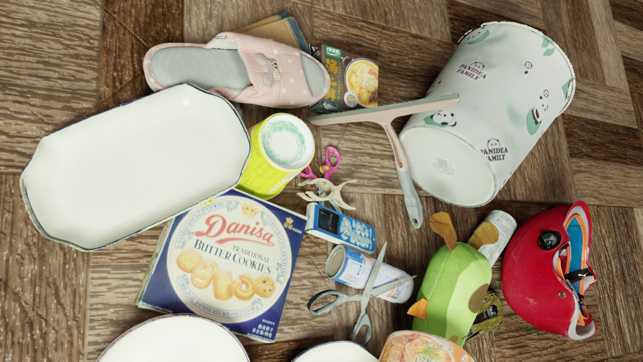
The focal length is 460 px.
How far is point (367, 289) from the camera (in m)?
0.67
